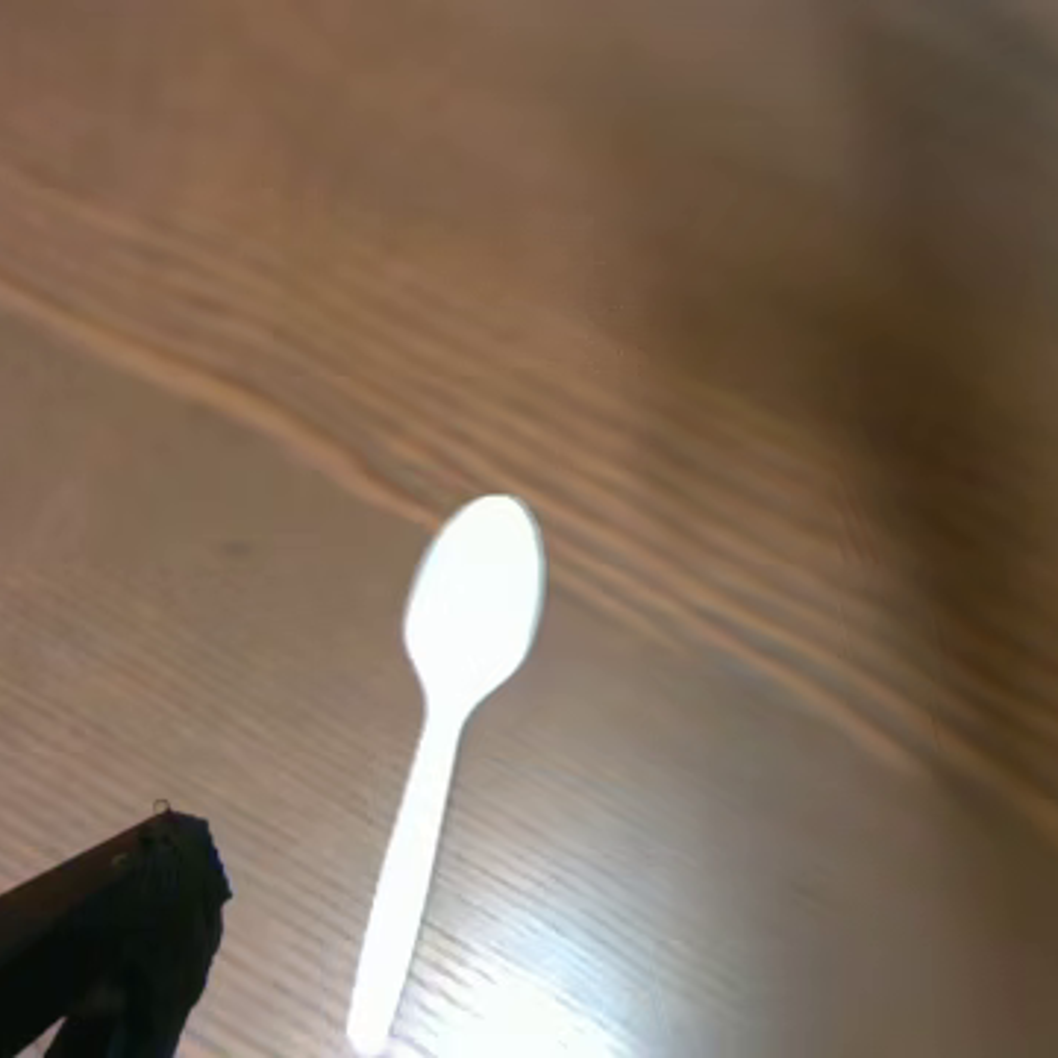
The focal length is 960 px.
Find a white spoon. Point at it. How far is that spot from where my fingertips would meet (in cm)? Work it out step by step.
Where the fingertips would meet: at (645, 869), depth ≈ 9.5 cm
White spoon: at (477, 598), depth ≈ 30.1 cm
Ahead = object depth − fingertip depth = 30.1 − 9.5 = 20.6 cm
Right of the fingertips ≈ -5.5 cm
Down from the fingertips ≈ -1.3 cm
Total distance = √(ahead² + right² + down²) = √(20.6² + (-5.5)² + (-1.3)²) = 21.4 cm
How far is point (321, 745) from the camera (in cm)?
29.8
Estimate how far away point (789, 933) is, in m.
0.287
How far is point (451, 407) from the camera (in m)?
0.310
